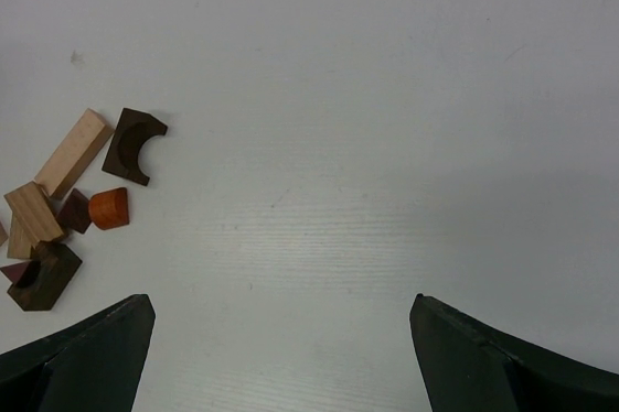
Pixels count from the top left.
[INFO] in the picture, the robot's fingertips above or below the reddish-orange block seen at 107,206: below
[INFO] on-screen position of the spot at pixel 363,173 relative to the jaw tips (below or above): above
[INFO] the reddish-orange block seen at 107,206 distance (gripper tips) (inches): 11.3
